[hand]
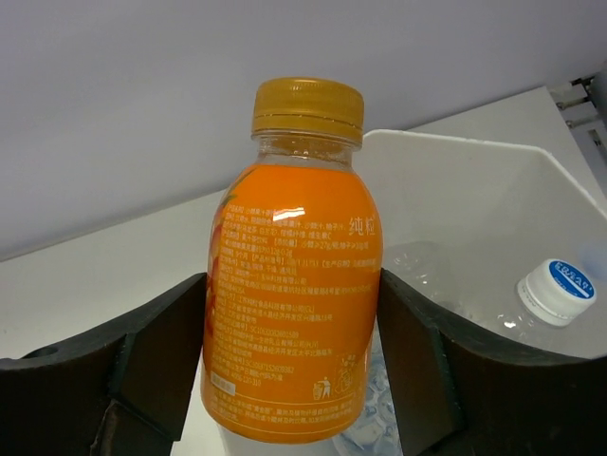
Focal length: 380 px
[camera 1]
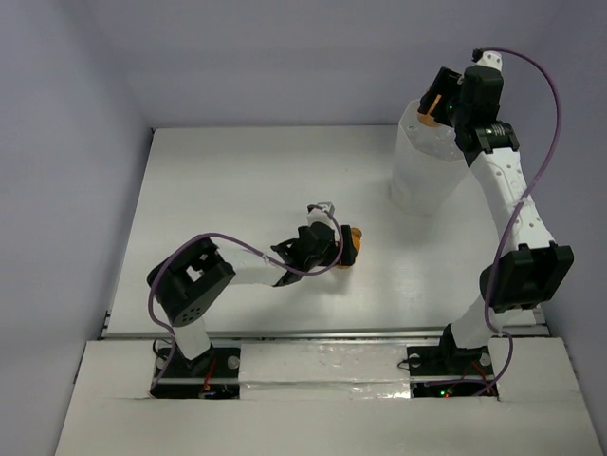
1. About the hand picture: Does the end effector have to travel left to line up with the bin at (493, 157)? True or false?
False.
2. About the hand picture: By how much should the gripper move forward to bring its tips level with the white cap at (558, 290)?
1.8 centimetres.
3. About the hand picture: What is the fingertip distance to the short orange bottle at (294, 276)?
4.0 centimetres.
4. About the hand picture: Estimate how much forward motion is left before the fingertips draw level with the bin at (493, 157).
7.7 centimetres.
